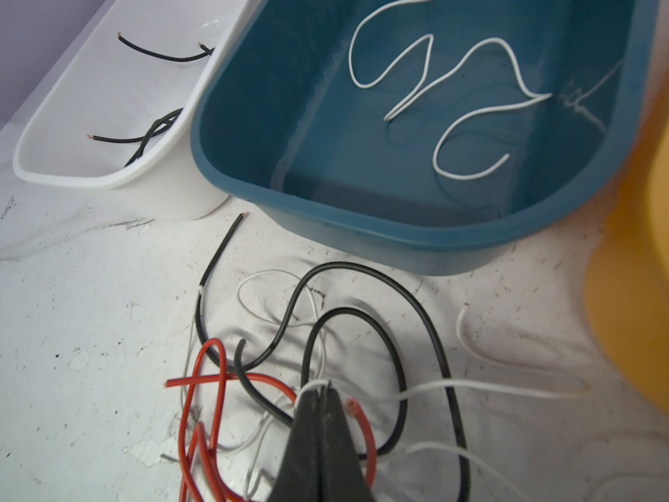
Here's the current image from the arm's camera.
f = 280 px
Of the pair pixel (299, 213) and pixel (381, 281), the one farther out is pixel (381, 281).
Checking pixel (558, 366) against pixel (224, 274), the farther from the camera turns out to be pixel (224, 274).
Looking at pixel (382, 197) and pixel (619, 60), what sits nearer the lens is pixel (619, 60).
Going straight from pixel (382, 197) to pixel (619, 60) covers 9.7 centimeters.
Between pixel (381, 281) and pixel (299, 213), the distance is 6.8 centimeters.
Relative to the camera, pixel (513, 149) sits at a depth of 14.9 centimeters.
